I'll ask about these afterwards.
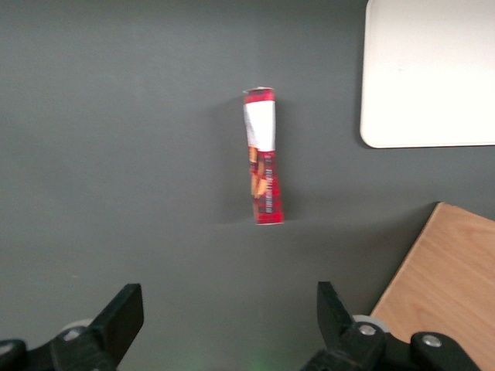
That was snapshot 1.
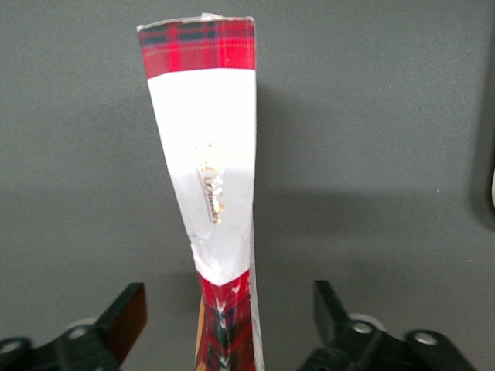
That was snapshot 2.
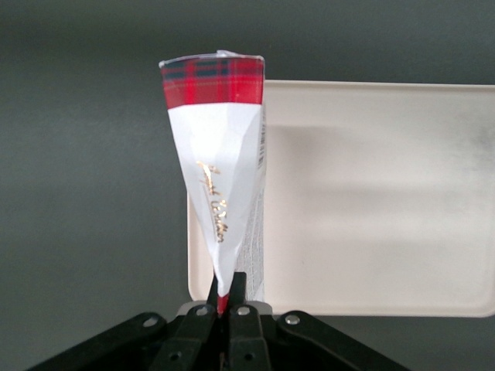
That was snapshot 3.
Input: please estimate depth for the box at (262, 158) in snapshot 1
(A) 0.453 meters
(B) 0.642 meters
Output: (A) 0.453 meters
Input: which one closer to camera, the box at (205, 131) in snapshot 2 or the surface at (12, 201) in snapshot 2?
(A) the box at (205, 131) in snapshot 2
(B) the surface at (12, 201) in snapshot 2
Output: (A) the box at (205, 131) in snapshot 2
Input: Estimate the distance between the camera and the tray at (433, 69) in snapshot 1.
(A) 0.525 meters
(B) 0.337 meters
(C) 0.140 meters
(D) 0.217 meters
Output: (A) 0.525 meters
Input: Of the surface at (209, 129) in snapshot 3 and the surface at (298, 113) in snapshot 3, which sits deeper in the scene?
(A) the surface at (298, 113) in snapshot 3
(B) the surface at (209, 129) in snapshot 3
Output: (A) the surface at (298, 113) in snapshot 3
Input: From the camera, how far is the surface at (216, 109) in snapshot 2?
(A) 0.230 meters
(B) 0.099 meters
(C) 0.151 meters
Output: (B) 0.099 meters
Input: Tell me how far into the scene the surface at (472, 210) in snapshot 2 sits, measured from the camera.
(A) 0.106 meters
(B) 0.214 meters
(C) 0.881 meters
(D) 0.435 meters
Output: (B) 0.214 meters
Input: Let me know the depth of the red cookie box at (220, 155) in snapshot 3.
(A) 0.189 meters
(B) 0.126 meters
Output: (B) 0.126 meters
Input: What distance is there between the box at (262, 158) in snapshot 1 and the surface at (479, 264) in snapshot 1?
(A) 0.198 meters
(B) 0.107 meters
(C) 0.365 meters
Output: (C) 0.365 meters
